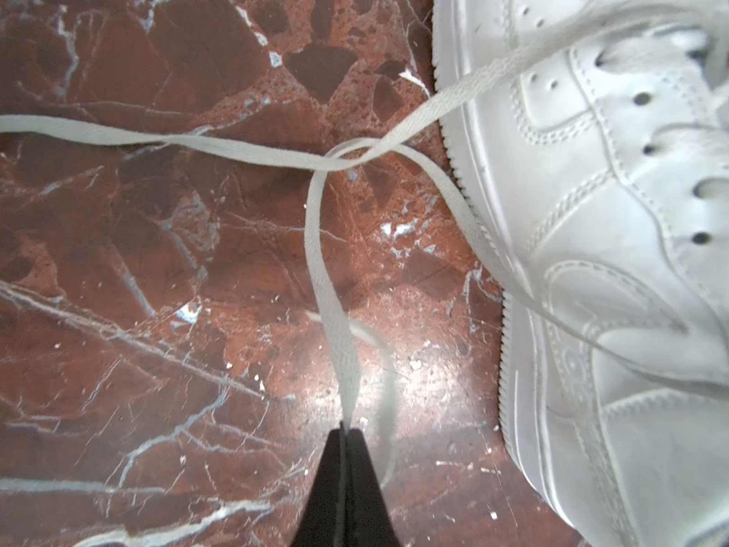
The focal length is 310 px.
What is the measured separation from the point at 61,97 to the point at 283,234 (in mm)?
110

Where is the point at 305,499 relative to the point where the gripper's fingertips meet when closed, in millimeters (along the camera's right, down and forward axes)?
(-29, 74, 86)

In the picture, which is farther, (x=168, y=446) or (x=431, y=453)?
(x=431, y=453)

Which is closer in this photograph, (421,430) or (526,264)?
(526,264)

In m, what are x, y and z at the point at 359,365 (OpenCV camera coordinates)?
(-0.003, 0.048, 0.170)

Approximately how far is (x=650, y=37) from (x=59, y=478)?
0.299 m

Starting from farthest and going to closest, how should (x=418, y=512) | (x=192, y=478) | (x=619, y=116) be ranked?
(x=418, y=512), (x=192, y=478), (x=619, y=116)

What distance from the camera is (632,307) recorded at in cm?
9.5

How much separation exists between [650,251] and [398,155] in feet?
0.332

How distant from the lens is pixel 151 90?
0.131m

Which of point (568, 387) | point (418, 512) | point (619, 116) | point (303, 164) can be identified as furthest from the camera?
point (418, 512)

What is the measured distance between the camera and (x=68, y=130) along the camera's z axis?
12.8 cm

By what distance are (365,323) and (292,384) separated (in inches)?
1.99

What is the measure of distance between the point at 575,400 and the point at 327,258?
0.116 metres

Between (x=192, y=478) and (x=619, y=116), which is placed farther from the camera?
(x=192, y=478)

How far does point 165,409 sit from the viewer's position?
0.158m

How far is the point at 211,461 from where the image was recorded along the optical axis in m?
0.167

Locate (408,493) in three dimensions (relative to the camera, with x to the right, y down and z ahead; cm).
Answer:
(2.6, 12.6, 19.0)

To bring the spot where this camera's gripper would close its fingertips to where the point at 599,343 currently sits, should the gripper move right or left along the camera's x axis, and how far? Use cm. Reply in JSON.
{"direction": "right", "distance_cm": 8.2}

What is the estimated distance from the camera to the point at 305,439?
0.568ft

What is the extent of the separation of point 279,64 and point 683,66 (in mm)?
138

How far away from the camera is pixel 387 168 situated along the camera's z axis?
0.503ft

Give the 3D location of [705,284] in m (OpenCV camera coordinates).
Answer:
(0.088, 0.003, 0.085)

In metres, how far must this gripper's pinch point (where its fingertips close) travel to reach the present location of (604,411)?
0.087

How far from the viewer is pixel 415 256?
164 millimetres

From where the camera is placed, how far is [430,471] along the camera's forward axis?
189 millimetres

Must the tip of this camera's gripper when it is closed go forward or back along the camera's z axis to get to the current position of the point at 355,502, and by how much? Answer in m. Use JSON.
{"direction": "back", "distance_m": 0.029}
